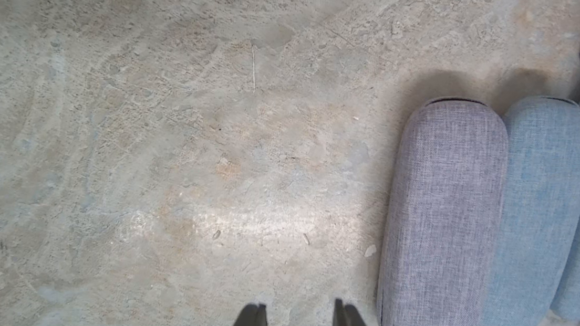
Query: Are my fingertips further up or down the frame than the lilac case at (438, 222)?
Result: Down
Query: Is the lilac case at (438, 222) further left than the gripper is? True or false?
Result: False
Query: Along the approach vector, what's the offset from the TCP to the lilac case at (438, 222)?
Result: ~93mm
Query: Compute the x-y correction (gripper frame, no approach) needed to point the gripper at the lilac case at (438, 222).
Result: Right by 79mm and down by 55mm
